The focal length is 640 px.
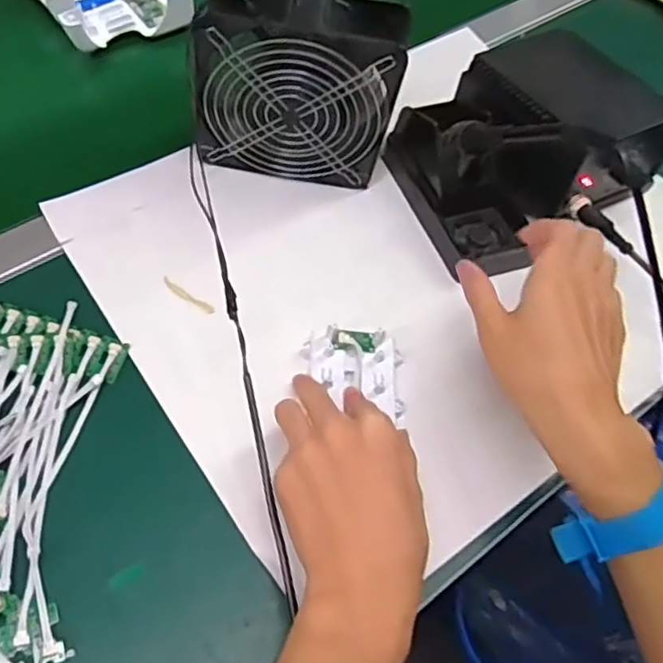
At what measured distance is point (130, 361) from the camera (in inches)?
17.40

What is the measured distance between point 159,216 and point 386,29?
0.223m

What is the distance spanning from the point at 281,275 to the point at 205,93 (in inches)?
6.61

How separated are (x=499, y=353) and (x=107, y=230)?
1.000 feet

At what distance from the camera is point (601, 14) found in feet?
2.450

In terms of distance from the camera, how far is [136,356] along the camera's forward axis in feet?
1.460

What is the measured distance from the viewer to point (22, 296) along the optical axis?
0.449m

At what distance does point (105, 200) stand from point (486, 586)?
650mm

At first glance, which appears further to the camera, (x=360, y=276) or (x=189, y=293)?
(x=360, y=276)

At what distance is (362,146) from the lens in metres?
0.507

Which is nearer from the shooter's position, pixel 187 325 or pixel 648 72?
pixel 187 325

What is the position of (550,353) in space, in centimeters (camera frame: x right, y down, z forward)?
(12.3, 1.1, 38.7)

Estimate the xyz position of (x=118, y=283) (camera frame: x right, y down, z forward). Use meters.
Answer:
(-0.162, -0.037, 0.470)

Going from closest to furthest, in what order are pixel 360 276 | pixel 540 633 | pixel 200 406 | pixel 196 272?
1. pixel 200 406
2. pixel 196 272
3. pixel 360 276
4. pixel 540 633

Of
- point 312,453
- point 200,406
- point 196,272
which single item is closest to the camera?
point 312,453

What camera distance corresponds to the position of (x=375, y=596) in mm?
326

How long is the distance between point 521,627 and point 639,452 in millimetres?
536

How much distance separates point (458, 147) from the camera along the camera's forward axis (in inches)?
19.77

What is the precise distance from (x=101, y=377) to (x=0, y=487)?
9.1 cm

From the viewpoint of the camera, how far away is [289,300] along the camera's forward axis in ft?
1.798

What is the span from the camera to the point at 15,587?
35.9 cm

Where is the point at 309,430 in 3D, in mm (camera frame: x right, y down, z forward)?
(-14, 53, 360)

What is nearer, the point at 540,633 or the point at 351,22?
the point at 351,22
